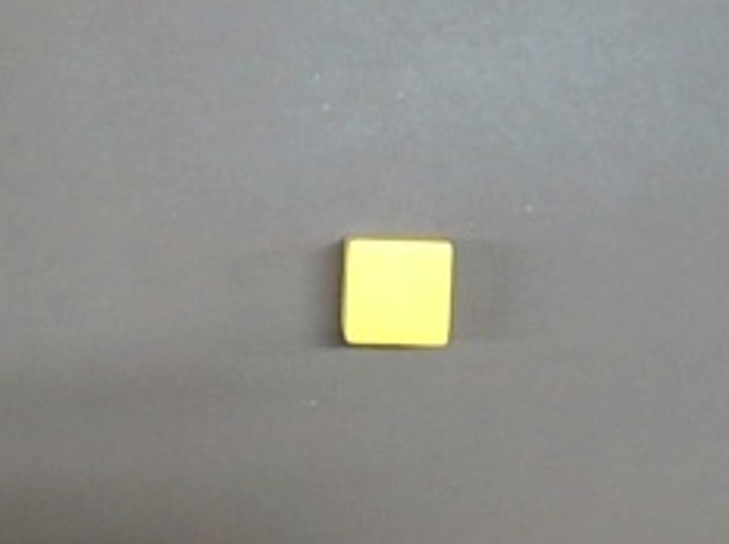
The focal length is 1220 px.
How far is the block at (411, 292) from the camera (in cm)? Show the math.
Actual span ~ 5.2 cm
Edge pixels: (345, 292), (452, 292)
Span in the image = 452 - 345 = 107 px
Distance = focal length * actual span / span in the image = 1220 * 5.2 / 107 = 59.3 cm
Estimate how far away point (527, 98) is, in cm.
61.3
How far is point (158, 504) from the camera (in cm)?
65.4
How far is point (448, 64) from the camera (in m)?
0.610
